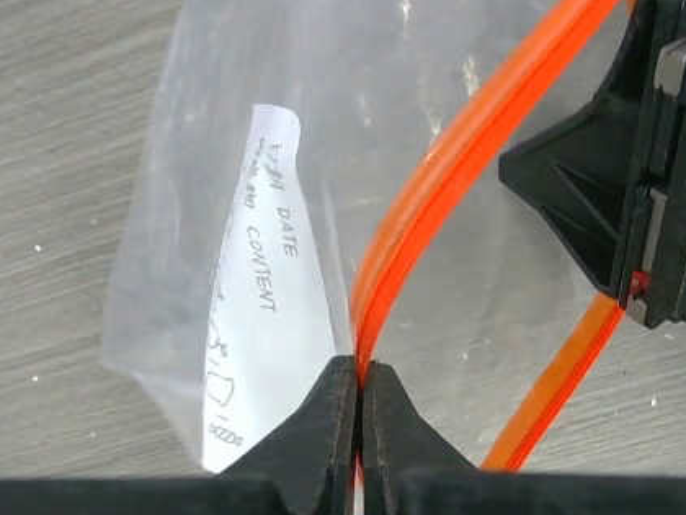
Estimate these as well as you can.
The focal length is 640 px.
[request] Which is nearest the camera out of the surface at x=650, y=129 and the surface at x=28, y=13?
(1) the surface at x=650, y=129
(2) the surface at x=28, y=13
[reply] 1
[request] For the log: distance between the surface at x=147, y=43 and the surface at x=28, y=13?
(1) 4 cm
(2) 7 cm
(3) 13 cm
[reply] 2
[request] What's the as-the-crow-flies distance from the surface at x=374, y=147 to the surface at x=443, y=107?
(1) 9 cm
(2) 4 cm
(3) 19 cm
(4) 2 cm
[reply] 2
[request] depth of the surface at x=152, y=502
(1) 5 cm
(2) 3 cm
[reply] 2
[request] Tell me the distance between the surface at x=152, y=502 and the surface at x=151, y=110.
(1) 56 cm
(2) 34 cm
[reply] 2
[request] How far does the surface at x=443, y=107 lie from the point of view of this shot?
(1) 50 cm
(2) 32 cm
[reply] 2
